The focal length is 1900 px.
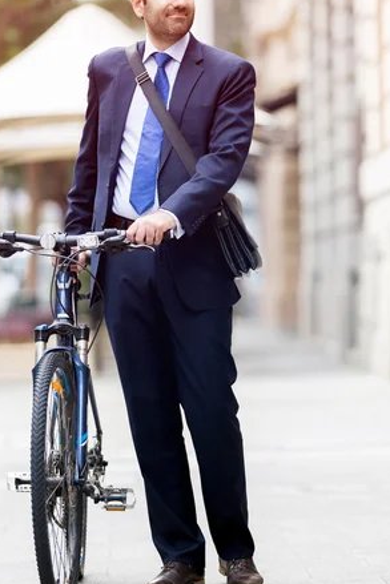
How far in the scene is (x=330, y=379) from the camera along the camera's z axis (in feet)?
58.3

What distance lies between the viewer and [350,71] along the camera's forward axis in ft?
73.3

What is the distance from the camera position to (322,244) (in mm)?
25653

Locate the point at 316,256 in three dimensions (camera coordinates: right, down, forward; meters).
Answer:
(1.69, -0.50, 26.52)

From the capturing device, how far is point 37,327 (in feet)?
19.1

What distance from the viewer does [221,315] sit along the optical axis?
19.9 feet

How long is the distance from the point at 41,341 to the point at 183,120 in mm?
839

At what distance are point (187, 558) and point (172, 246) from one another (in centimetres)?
101

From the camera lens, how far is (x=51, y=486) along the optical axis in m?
5.63

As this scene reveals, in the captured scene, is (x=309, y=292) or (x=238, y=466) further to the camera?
(x=309, y=292)

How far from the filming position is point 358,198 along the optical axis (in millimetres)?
22301

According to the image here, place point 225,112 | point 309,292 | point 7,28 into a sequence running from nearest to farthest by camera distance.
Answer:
point 225,112 < point 309,292 < point 7,28

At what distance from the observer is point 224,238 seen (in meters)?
6.00

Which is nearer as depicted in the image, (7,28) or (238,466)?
(238,466)

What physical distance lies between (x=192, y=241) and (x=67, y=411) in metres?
0.67

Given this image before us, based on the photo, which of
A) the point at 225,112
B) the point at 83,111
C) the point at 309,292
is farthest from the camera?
the point at 309,292

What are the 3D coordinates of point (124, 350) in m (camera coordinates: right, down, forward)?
(-0.23, 0.19, 6.14)

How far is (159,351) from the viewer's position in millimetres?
6161

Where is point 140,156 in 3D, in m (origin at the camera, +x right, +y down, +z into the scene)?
(-0.17, -0.43, 6.04)

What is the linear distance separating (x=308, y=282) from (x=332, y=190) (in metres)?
2.95

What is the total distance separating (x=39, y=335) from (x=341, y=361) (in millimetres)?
15456

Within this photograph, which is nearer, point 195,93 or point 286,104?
point 195,93

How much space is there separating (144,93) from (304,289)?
21.5m
